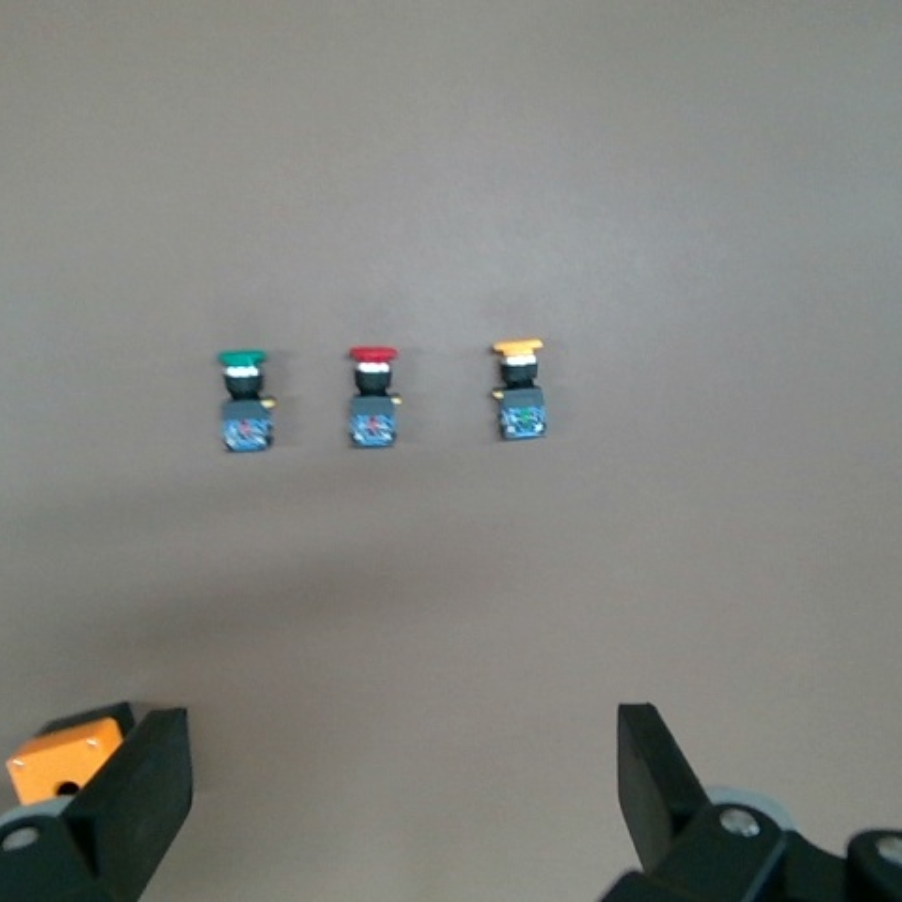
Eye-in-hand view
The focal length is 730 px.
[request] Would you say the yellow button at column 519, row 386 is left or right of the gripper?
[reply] Right, as far as I can tell.
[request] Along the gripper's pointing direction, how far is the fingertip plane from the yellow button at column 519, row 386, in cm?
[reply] 43.5 centimeters along the approach axis.
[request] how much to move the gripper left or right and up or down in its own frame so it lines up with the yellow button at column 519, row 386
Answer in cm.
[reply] Go 7.0 centimeters to the right and 6.5 centimeters up.
